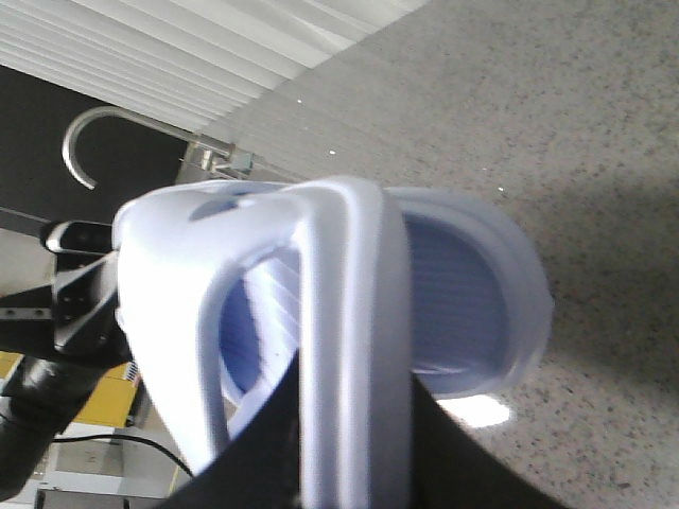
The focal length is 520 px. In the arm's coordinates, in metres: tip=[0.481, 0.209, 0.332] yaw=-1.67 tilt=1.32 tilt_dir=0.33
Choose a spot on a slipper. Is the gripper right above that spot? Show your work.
Slipper: pixel (350, 276)
Spot straight below the gripper: right of the image
Offset right in the image ≈ 0.035 m (measured parallel to the ground, though from here the point appears left of the landing spot)
Offset up in the image ≈ -0.002 m
Image right, in the arm's axes = (cos(yaw), sin(yaw)) = (cos(-1.67), sin(-1.67)) = (-0.099, -0.995)
Image up, in the arm's axes = (-sin(yaw), cos(yaw)) = (0.995, -0.099)
Move = offset right × image right + offset up × image up = 0.035 × (-0.099, -0.995) + (-0.002) × (0.995, -0.099) = (-0.005, -0.035) m
Goal = tip + move = (0.481, 0.209) + (-0.005, -0.035) = (0.476, 0.174) m
Length of the move = √((-0.005)² + (-0.035)²) = 0.035 m
Lined up (within 0.02 m)? 0.035 ≥ 0.02, so no
